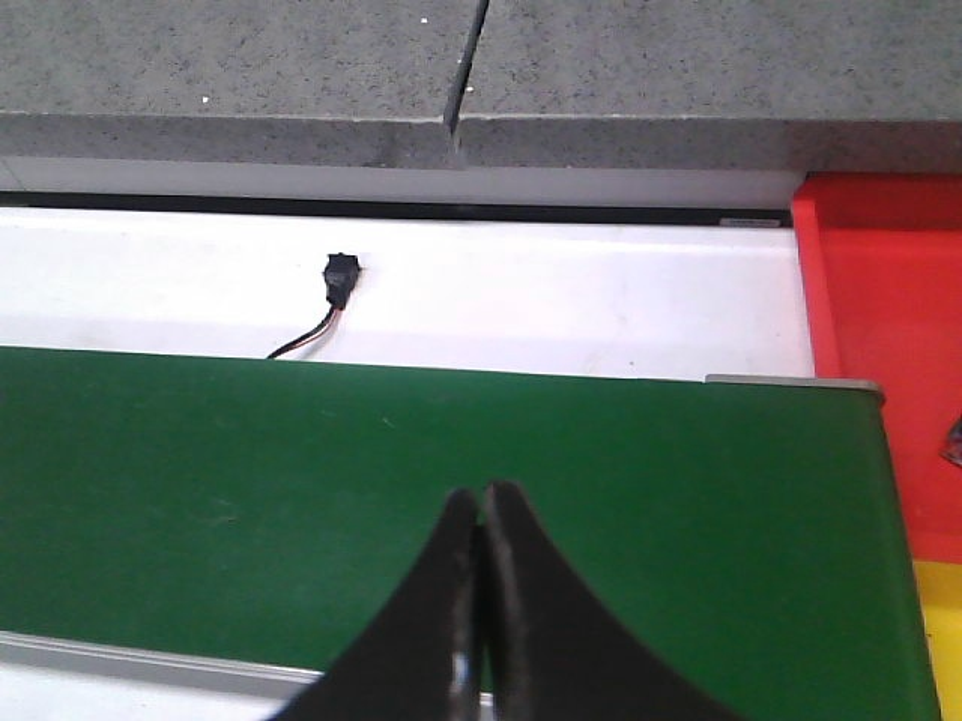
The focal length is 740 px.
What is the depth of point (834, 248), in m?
0.483
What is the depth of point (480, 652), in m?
0.077
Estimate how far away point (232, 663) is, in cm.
30.6
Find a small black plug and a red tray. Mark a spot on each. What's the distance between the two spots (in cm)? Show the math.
Small black plug: at (341, 271), depth ~ 50.5 cm
Red tray: at (880, 236), depth ~ 48.4 cm
Gap across the image ~ 35.4 cm
Depth gap = 50.5 - 48.4 = 2.1 cm
Total distance = sqrt(gap across the image**2 + depth gap**2) = sqrt(35.4**2 + 2.1**2) = 35.5 cm
